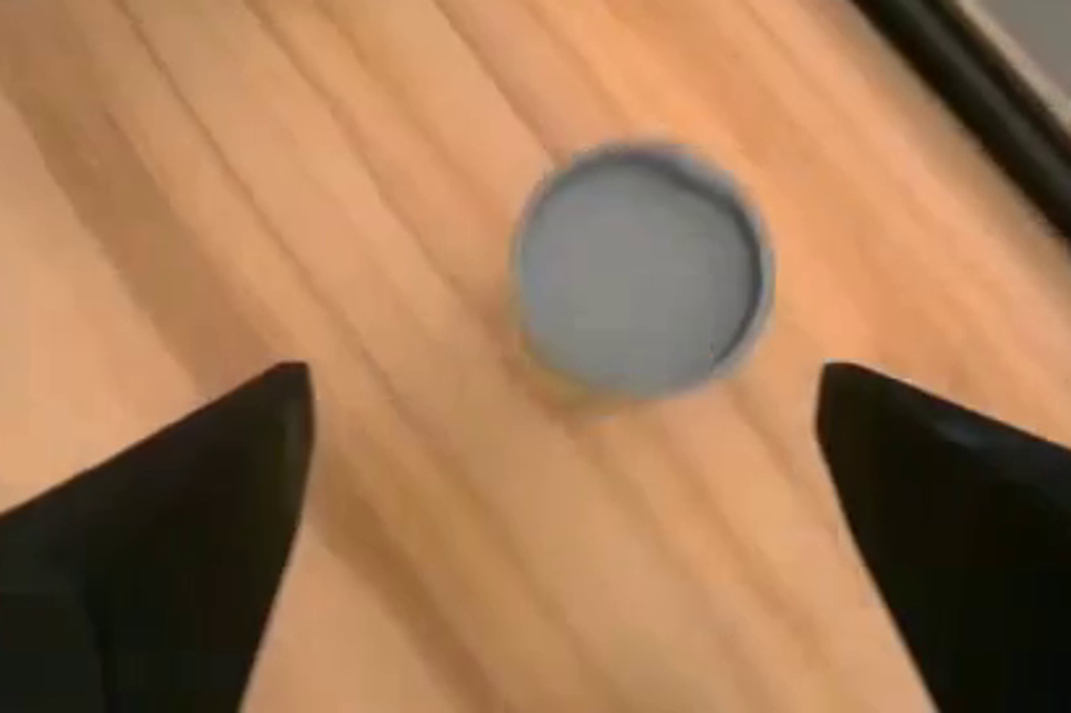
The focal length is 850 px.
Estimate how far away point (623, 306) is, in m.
0.208
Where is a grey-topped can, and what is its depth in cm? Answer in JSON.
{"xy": [641, 270], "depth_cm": 21.1}
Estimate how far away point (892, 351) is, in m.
0.295
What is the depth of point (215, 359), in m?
0.278
